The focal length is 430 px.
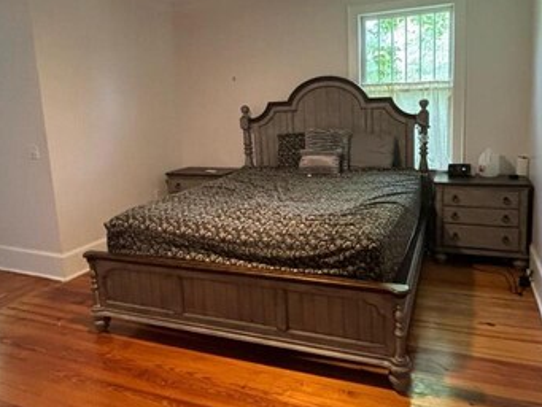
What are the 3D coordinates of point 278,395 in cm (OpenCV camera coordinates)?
(6, 95, 226)

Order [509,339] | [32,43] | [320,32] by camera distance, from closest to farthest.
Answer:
[509,339], [32,43], [320,32]

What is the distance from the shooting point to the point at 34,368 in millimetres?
2697

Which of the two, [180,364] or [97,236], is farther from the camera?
[97,236]

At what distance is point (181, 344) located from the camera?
283 cm

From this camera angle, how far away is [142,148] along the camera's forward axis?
4.78m

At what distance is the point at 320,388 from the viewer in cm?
227

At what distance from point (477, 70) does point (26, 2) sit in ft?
12.7

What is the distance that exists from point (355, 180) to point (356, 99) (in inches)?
40.8

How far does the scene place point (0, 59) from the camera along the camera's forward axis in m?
3.76

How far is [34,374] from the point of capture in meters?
2.64

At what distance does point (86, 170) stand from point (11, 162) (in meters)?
0.59

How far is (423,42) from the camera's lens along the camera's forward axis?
3904 mm

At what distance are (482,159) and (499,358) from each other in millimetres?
1874

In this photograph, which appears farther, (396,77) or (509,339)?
(396,77)

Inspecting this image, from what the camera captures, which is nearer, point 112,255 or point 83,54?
point 112,255

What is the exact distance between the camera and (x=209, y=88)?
16.4 ft

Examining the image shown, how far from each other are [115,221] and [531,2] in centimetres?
372

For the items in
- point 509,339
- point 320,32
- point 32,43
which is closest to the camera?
point 509,339

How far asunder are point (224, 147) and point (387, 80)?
2.01m

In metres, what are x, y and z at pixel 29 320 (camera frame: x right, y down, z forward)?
(-1.65, 0.79, 3.28)

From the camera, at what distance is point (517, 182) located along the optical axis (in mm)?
3322

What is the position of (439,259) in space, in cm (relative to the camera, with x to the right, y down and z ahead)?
(149, 48, 368)
